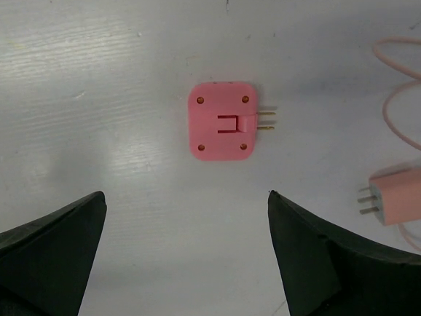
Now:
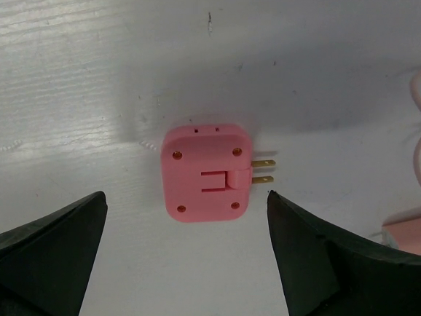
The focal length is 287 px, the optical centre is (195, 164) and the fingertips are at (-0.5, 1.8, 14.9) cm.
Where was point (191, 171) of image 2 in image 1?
[210, 114]
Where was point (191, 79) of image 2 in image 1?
[212, 45]
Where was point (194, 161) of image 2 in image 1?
[212, 106]
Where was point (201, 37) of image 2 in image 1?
[220, 15]
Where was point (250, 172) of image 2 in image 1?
[256, 118]
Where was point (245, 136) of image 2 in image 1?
[251, 88]
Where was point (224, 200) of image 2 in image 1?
[235, 141]
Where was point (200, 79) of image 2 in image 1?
[219, 45]
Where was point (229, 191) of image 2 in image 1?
[239, 134]
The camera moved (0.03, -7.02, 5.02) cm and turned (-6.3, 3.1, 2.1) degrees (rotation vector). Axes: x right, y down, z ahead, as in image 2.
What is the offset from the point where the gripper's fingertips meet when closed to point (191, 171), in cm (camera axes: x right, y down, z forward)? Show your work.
Same point in image 1: (210, 114)
Lens distortion: small
With the camera's turn undone = (210, 114) rotated by (6.3, -3.1, -2.1) degrees = (192, 81)
Shift in y = 81 - 171 = -90 px
Pixels from centre = 81 - 164 = -83 px
Depth = (focal length * move down - pixels from centre * move ahead) / shift = (287 * (-7.02) - (-83) * 5.02) / (-90) = (-2014.74 - (-416.66)) / (-90) = -1598.08 / (-90) = 17.8 cm
Right of the camera = (x - centre x) * depth / focal length = (191 - 195) * 17.8 / 287 = -0.2 cm
Down from the camera = (y - centre y) * depth / focal length = (171 - 164) * 17.8 / 287 = 0.4 cm
From the fingertips = (right, down, depth) - fingertips = (-0.2, 0.4, 17.8) - (-0.5, 1.8, 14.9) = (0.3, -1.4, 2.9) cm
Would the fingertips close on that exact spot? no
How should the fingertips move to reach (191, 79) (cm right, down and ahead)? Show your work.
Same point in image 1: (212, 45)
Lens distortion: small
With the camera's turn undone = (212, 45) rotated by (6.3, -3.1, -2.1) degrees = (192, 6)
Shift in y = 6 - 79 = -73 px
Pixels from centre = 6 - 164 = -158 px
Depth = (focal length * move down - pixels from centre * move ahead) / shift = (287 * (-7.02) - (-158) * 5.02) / (-73) = (-2014.74 - (-793.16)) / (-73) = -1221.58 / (-73) = 16.7 cm
Right of the camera = (x - centre x) * depth / focal length = (191 - 195) * 16.7 / 287 = -0.2 cm
Down from the camera = (y - centre y) * depth / focal length = (79 - 164) * 16.7 / 287 = -4.9 cm
From the fingertips = (right, down, depth) - fingertips = (-0.2, -4.9, 16.7) - (-0.5, 1.8, 14.9) = (0.3, -6.7, 1.8) cm
Would the fingertips close on that exact spot? no
